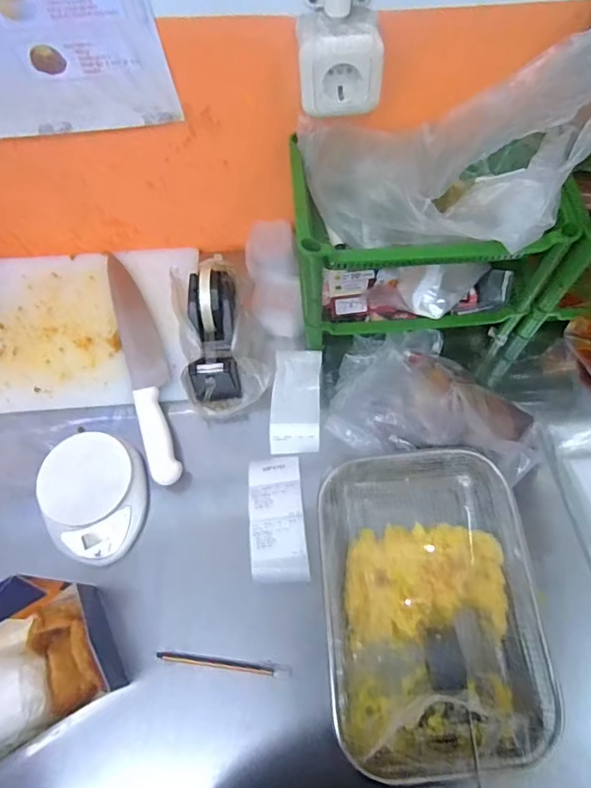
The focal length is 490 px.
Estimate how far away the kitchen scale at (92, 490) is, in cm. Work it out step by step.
Edges: (91, 431), (91, 565)
True span ~ 15.9 cm
Apparent span = 565 - 431 = 134 px
Distance from the camera = focal length * true span / apparent span = 490 * 15.9 / 134 = 58.1 cm
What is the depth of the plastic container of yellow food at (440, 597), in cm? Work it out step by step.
Edges: (440, 449), (440, 784)
True span ~ 35.5 cm
Apparent span = 784 - 449 = 335 px
Distance from the camera = focal length * true span / apparent span = 490 * 35.5 / 335 = 51.9 cm
